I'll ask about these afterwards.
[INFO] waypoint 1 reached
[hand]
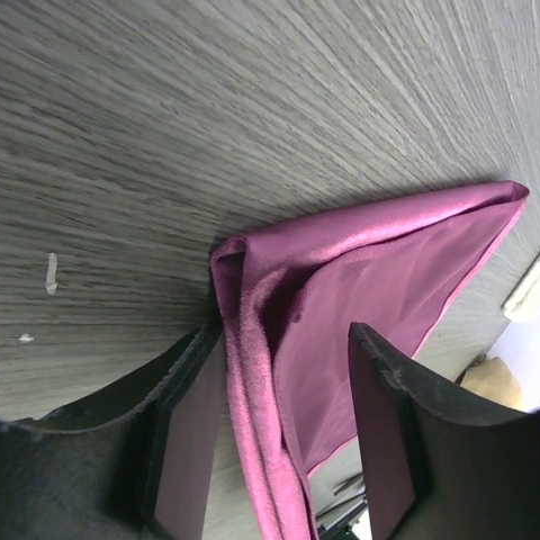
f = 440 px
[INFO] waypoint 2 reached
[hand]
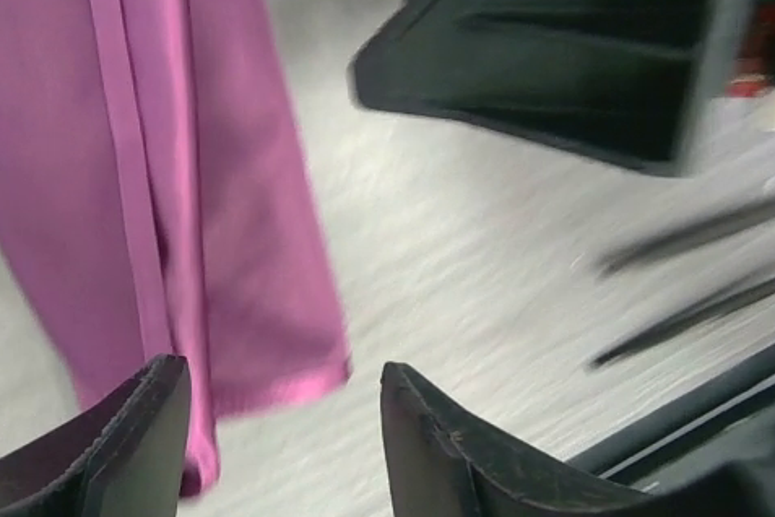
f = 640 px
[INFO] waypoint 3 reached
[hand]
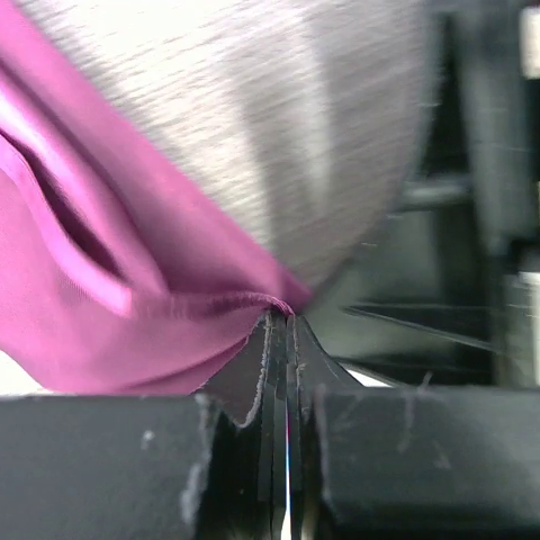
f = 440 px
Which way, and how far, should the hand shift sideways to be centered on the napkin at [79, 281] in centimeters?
6.8 cm to the left, more or less.
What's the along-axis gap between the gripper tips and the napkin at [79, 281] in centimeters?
Around 1.0 cm forward.
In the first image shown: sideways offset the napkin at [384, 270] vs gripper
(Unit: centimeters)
Best guess: 4.5 cm to the right.
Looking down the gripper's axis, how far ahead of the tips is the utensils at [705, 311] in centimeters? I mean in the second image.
Approx. 11.0 cm.
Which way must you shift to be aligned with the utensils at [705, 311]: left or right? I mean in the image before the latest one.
Right, judging by the image.
